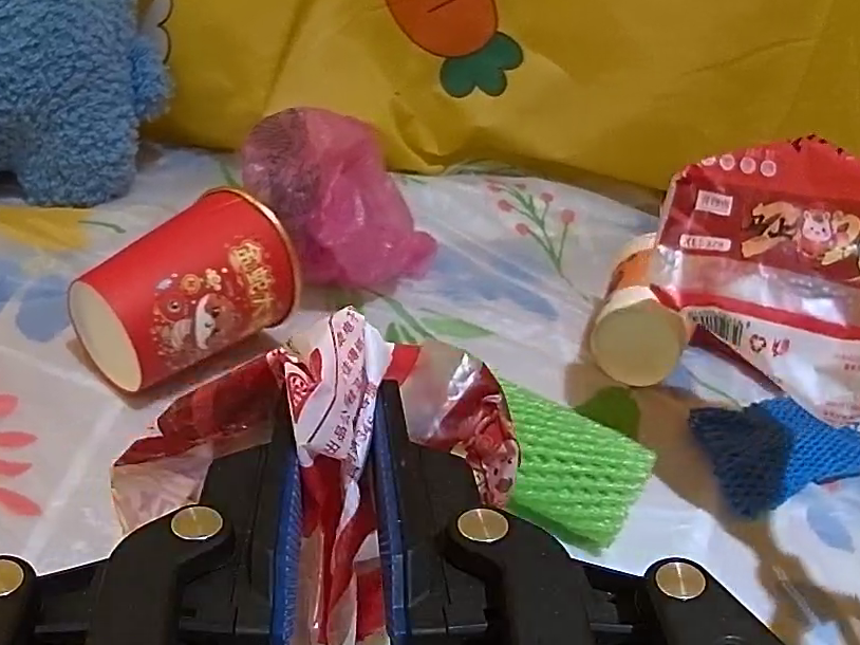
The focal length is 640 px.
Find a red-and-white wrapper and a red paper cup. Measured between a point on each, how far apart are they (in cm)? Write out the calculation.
Red-and-white wrapper: at (797, 255), depth ≈ 22.3 cm
Red paper cup: at (209, 279), depth ≈ 25.5 cm
Gap in the image plane ≈ 24.7 cm
Depth gap = 25.5 − 22.3 = 3.2 cm
Total distance = √(gap in the image plane² + depth gap²) = √(24.7² + 3.2²) = 24.9 cm
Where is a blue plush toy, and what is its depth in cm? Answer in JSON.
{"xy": [21, 65], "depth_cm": 32.4}
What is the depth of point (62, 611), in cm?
6.4
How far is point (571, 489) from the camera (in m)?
0.229
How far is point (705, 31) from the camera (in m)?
0.387
